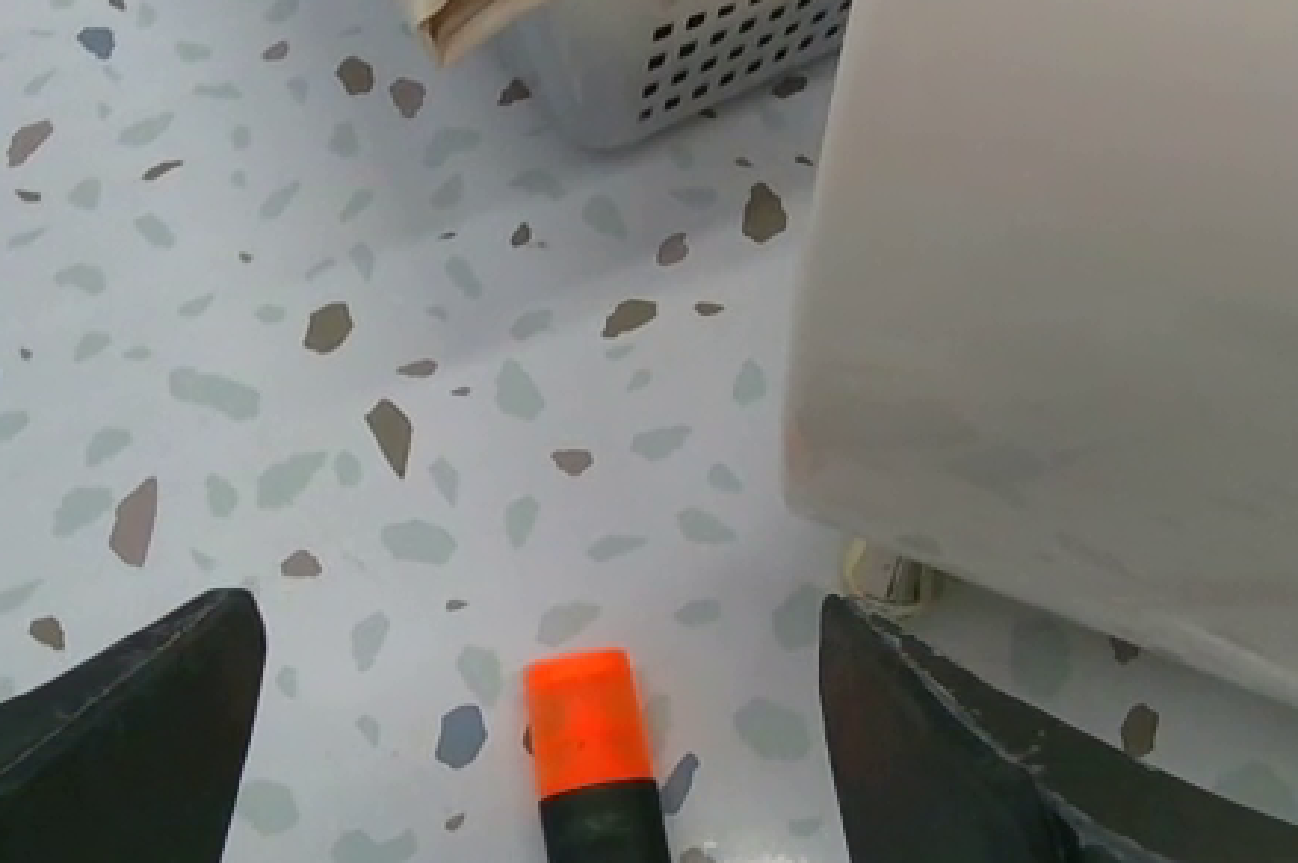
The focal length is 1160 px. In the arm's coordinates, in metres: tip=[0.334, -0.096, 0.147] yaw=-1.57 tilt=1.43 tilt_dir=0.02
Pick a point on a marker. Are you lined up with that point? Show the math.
Marker: pixel (604, 834)
Where the gripper would land if lowered straight down: (600, 854)
Offset right in the image ≈ 0.001 m
Offset up in the image ≈ 0.004 m
Image right, in the arm's axes = (cos(yaw), sin(yaw)) = (cos(-1.57), sin(-1.57)) = (0.001, -1.000)
Image up, in the arm's axes = (-sin(yaw), cos(yaw)) = (1.000, 0.001)
Move = offset right × image right + offset up × image up = 0.001 × (0.001, -1.000) + 0.004 × (1.000, 0.001) = (0.004, -0.001) m
New position = tip + move = (0.334, -0.096) + (0.004, -0.001) = (0.338, -0.097) m
Length of the move = √(0.004² + (-0.001)²) = 0.004 m
Lined up (within 0.02 m)? 0.004 < 0.02, so yes
